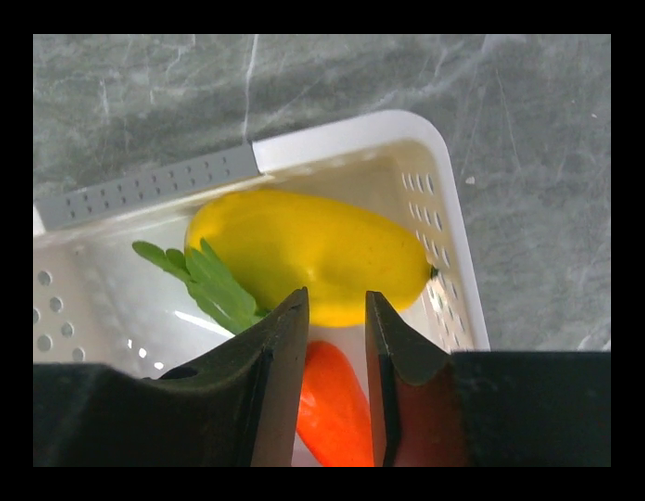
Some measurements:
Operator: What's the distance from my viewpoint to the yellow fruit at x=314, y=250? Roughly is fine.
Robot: approx. 166 mm
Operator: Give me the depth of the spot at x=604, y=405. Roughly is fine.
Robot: approx. 30 mm
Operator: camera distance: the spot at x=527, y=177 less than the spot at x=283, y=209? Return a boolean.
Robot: false
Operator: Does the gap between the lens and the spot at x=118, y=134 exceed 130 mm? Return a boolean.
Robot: true
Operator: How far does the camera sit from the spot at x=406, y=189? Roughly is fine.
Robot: approx. 199 mm
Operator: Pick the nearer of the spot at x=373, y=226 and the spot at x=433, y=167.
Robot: the spot at x=433, y=167
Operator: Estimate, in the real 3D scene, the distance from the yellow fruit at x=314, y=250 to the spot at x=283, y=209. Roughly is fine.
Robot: approx. 23 mm
